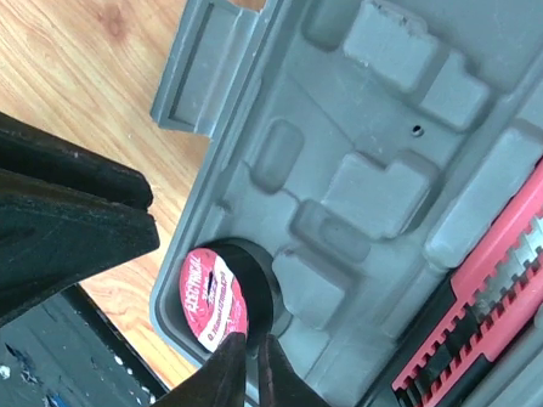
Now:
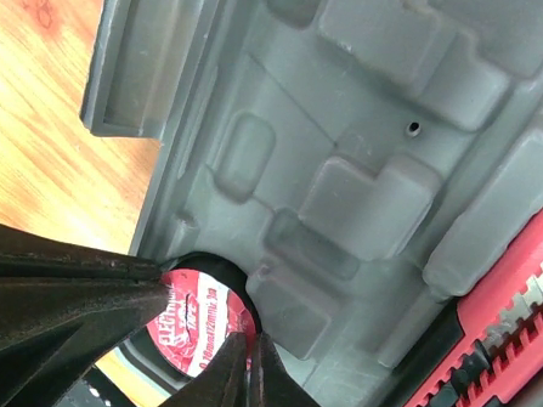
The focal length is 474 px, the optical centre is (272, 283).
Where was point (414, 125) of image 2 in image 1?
[417, 127]
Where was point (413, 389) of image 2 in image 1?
[413, 350]
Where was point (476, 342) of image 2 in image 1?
[466, 305]
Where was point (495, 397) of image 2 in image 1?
[482, 355]
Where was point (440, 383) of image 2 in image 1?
[436, 344]
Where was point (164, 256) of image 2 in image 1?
[204, 239]
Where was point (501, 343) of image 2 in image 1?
[488, 310]
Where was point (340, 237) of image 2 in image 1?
[355, 218]
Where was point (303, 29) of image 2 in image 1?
[330, 52]
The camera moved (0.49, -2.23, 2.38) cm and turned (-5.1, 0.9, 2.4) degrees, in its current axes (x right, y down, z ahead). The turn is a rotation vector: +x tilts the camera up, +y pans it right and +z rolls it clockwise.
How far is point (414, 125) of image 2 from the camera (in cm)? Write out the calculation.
Same point in image 1: (417, 127)
Lens distortion: small
Without the rotation = (417, 127) rotated by (5.1, -0.9, -2.4) degrees = (406, 74)
Shift in y = 74 - 125 = -51 px
Pixels from centre = 74 - 283 = -209 px
Depth = (focal length * move down - pixels from centre * move ahead) / shift = (474 * (-2.23) - (-209) * 2.38) / (-51) = (-1057.02 - (-497.42)) / (-51) = -559.6 / (-51) = 11.0 cm
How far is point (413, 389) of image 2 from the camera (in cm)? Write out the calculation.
Same point in image 1: (413, 350)
Lens distortion: small
Without the rotation = (413, 350) rotated by (5.1, -0.9, -2.4) degrees = (406, 301)
Shift in y = 301 - 389 = -88 px
Pixels from centre = 301 - 283 = 18 px
Depth = (focal length * move down - pixels from centre * move ahead) / shift = (474 * (-2.23) - 18 * 2.38) / (-88) = (-1057.02 - 42.84) / (-88) = -1099.86 / (-88) = 12.5 cm
